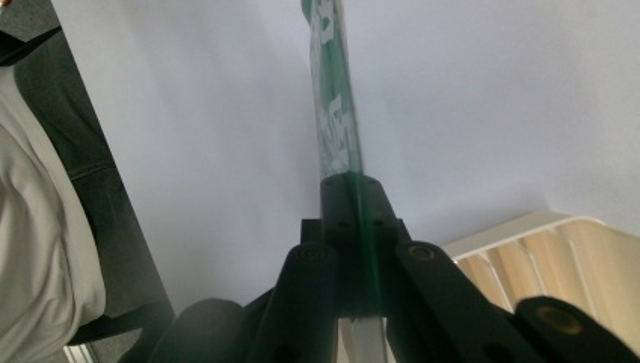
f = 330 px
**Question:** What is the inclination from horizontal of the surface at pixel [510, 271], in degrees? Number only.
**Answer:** 22

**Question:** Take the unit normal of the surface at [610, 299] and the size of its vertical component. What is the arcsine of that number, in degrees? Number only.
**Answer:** 35

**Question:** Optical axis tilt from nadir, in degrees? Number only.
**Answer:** 9

